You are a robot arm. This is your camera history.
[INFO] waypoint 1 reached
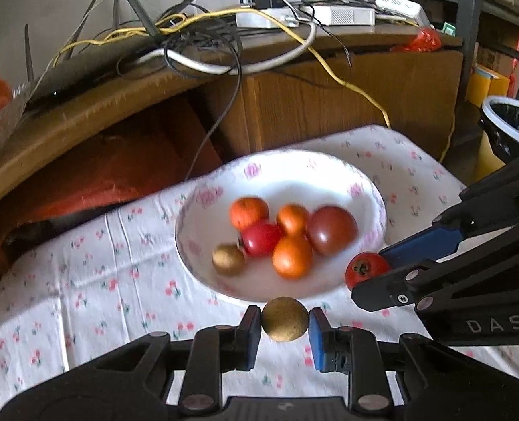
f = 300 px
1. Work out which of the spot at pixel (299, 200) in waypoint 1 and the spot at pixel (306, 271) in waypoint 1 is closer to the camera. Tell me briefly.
The spot at pixel (306, 271) in waypoint 1, it seems.
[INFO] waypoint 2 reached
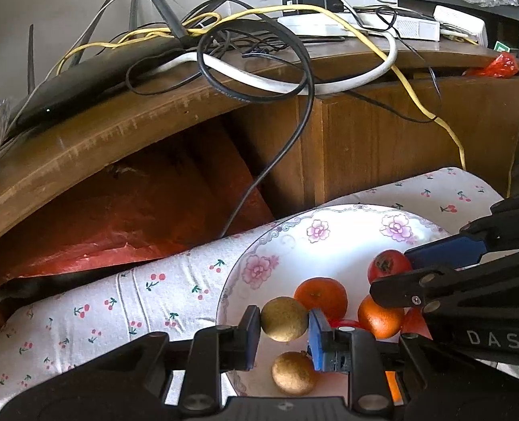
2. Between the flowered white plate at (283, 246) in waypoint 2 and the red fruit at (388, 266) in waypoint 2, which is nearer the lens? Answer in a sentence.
The red fruit is nearer the lens.
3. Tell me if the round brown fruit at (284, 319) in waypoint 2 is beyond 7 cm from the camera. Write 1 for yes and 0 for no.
1
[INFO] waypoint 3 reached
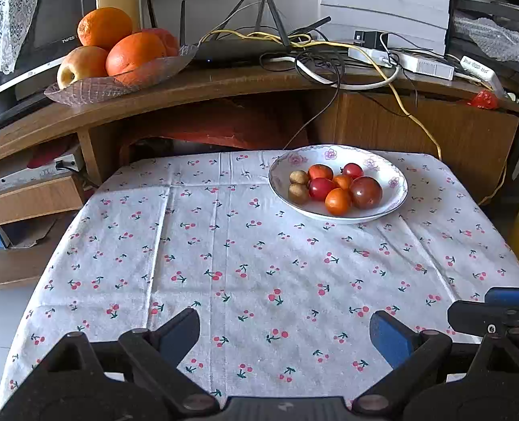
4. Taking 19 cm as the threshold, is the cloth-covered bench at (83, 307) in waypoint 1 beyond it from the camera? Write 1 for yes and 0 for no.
1
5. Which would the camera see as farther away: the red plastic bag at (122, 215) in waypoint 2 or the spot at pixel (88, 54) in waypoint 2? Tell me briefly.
the spot at pixel (88, 54) in waypoint 2
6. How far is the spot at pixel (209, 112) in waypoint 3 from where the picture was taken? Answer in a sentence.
It's 51.0 cm away.
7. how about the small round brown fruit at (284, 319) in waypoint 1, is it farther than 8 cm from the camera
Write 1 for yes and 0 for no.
1
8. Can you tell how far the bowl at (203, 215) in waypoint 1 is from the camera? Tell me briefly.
Around 28.3 cm.
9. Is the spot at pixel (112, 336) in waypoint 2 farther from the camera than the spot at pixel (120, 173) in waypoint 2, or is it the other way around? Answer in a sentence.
I think the spot at pixel (120, 173) in waypoint 2.
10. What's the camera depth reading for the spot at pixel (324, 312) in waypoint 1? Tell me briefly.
21.3 cm from the camera.
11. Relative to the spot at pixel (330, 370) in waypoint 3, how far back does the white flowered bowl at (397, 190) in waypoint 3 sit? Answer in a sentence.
It's 15.6 cm deeper.
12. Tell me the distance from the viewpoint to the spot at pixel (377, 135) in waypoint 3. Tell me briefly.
Maybe 47.2 cm.
